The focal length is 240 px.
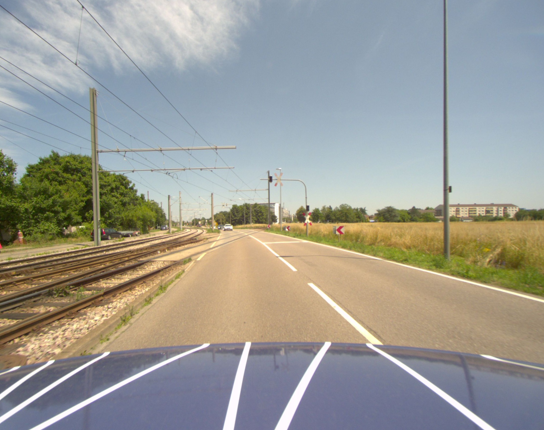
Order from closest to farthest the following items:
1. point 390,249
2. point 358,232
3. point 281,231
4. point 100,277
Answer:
1. point 100,277
2. point 390,249
3. point 358,232
4. point 281,231

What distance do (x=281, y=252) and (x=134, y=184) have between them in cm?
3798

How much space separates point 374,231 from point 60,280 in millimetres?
13954

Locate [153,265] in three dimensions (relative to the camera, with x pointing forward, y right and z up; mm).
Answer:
(9214, -4937, -2083)

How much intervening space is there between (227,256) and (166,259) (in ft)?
9.21

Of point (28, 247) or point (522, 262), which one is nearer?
point (522, 262)

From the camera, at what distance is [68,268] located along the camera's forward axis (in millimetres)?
9041

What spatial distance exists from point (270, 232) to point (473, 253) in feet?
89.7

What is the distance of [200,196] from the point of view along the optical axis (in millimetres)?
44770

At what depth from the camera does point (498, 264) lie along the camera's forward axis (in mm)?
7395

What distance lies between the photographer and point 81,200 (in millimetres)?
29887

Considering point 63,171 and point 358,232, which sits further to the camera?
point 63,171

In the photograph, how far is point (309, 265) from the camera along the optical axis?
861 centimetres

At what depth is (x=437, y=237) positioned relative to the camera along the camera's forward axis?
11183mm

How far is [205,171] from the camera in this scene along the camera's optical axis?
1798cm

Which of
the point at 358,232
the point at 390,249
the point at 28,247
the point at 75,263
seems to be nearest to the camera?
the point at 75,263

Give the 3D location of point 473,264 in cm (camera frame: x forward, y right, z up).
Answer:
(750, 584, -146)

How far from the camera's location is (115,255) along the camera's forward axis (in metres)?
12.1

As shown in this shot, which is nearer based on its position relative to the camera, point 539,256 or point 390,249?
point 539,256

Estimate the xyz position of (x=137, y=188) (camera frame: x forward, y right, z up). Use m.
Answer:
(40.60, -24.62, 4.72)

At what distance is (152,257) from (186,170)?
7.90m

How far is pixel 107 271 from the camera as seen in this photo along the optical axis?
8.25 m

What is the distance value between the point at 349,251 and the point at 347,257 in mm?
1884
